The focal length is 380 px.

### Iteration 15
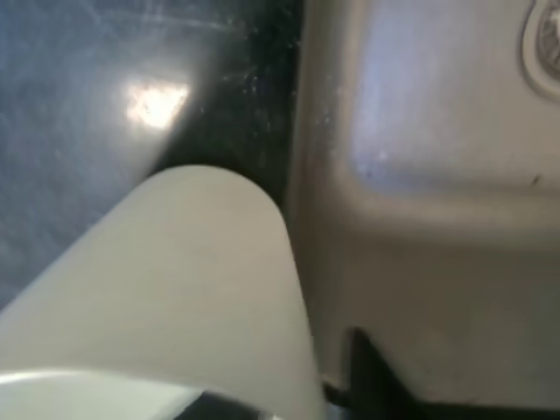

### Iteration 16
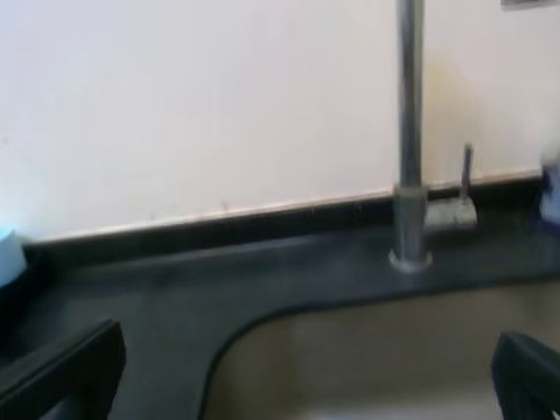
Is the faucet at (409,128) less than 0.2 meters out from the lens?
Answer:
No
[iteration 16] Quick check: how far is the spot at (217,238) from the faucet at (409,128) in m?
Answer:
0.291 meters
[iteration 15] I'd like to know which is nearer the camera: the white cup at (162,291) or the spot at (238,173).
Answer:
The white cup at (162,291)
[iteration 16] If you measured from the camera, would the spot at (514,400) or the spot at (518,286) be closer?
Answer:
The spot at (514,400)
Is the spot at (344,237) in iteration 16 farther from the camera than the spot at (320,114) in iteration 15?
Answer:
Yes
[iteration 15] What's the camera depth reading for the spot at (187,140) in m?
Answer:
0.125 meters
